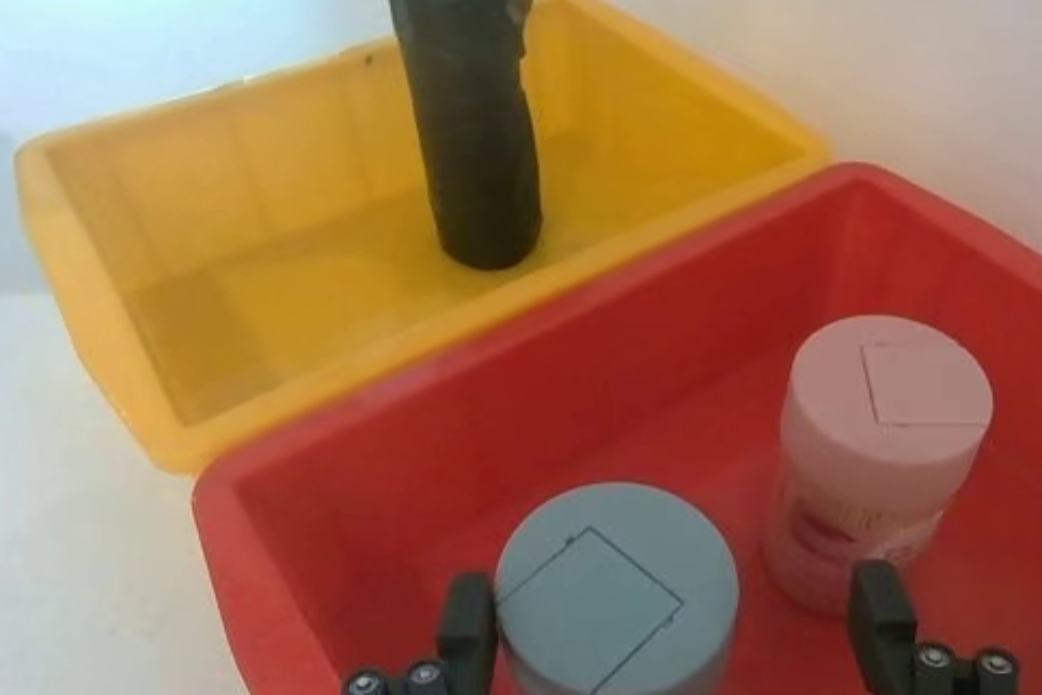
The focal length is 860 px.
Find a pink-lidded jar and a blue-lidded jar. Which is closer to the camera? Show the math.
Pink-lidded jar: at (881, 450), depth ~ 19.8 cm
Blue-lidded jar: at (607, 598), depth ~ 17.0 cm
Depths: 17.0 < 19.8
Closer: blue-lidded jar
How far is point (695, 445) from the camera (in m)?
0.30
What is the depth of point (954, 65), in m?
0.33
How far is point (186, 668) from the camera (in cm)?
24.5
